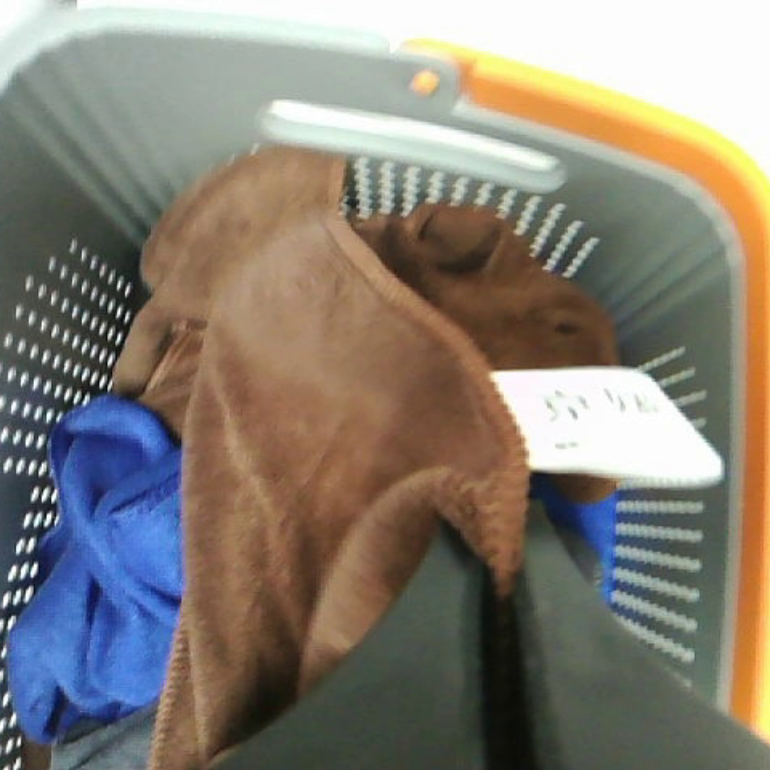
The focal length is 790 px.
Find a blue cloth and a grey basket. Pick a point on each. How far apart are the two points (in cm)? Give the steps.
Blue cloth: at (90, 562), depth ≈ 31.0 cm
Grey basket: at (757, 321), depth ≈ 26.0 cm
Gap in the image plane ≈ 25.9 cm
Depth gap = 31.0 − 26.0 = 5.0 cm
Total distance = √(gap in the image plane² + depth gap²) = √(25.9² + 5.0²) = 26.4 cm
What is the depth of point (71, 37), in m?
0.233
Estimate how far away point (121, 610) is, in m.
0.309
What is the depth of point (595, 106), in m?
0.253
